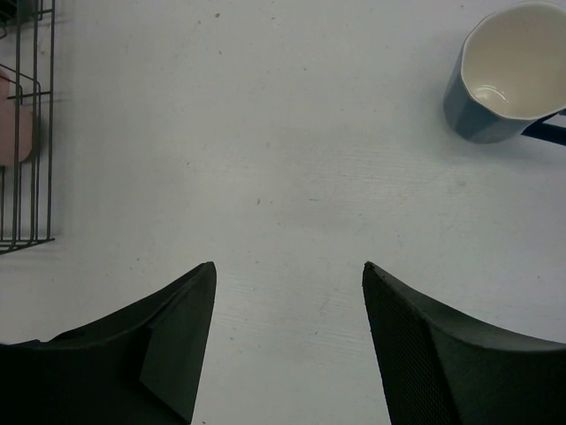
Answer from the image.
- Checking: how far is the blue mug at (505, 71) from my camera right now? (in cm) A rough figure will do. Reply in plain English.
- The camera is 28 cm from the blue mug at (505, 71).
- How far off is the spot at (39, 92) from whoever took this picture? (in cm) A rough figure will do. Reply in plain English.
- It's roughly 47 cm from the lens.
- What is the distance between the camera and the spot at (92, 166)? (in cm) A rough figure will do. Reply in plain English.
- Somewhere near 45 cm.
